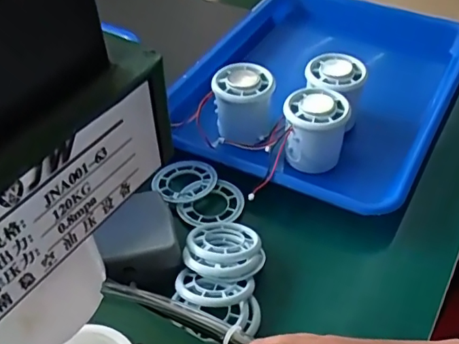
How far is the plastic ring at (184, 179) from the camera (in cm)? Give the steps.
Endpoints: (151, 184), (217, 179)
Real span ~ 5.8 cm
Span in the image = sqrt((217 - 151)**2 + (184 - 179)**2) = 66 px
Focal length ~ 500 px
Depth = focal length * real span / span in the image = 500 * 5.8 / 66 = 43.9 cm
